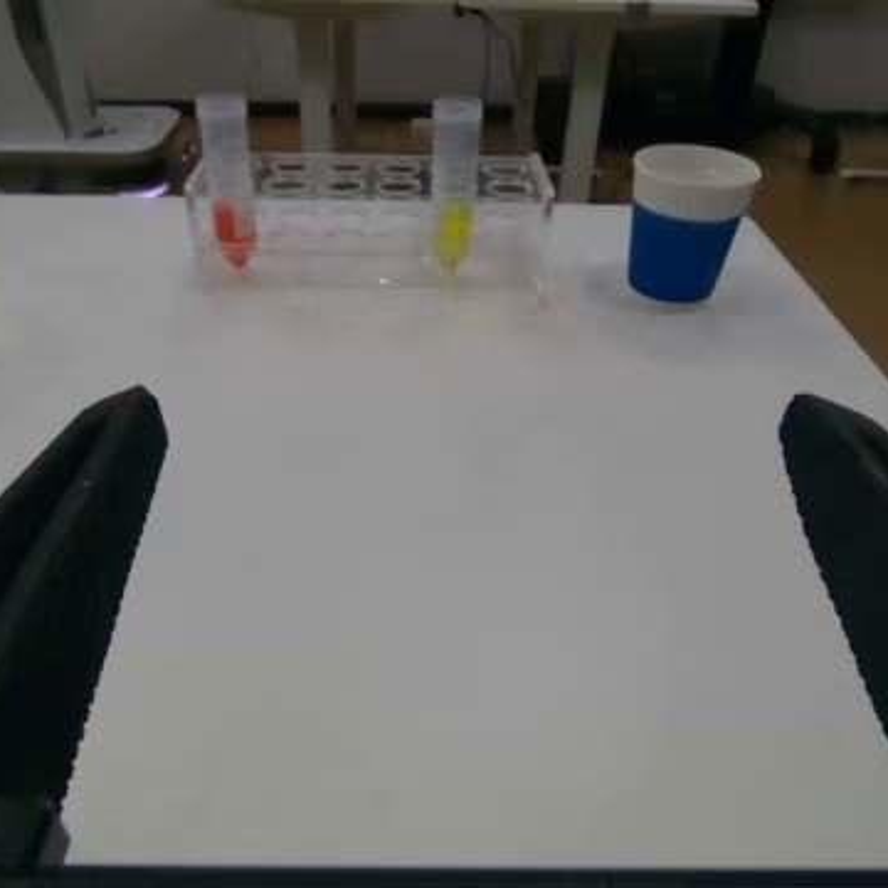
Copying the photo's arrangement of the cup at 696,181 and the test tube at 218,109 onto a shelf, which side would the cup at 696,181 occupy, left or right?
right
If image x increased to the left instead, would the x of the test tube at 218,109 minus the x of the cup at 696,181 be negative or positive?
positive
